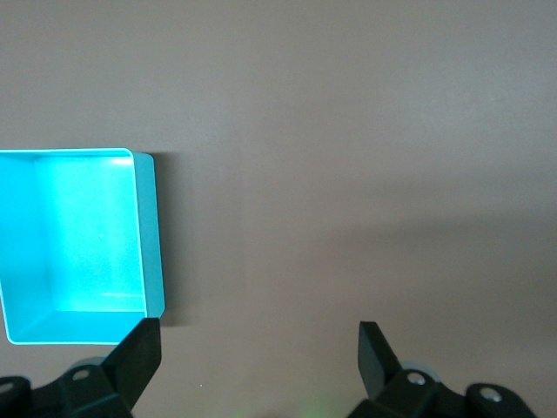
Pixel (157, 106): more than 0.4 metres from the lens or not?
yep
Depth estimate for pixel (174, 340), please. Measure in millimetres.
The camera is 658 millimetres from pixel (174, 340).
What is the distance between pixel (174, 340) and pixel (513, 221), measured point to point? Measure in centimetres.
About 67.5 centimetres apart.
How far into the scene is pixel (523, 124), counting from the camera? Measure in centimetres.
Roughly 57.7 centimetres from the viewpoint.
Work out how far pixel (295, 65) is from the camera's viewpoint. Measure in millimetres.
That's 569 millimetres.
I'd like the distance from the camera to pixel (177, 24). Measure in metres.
I'd estimate 0.562 metres.
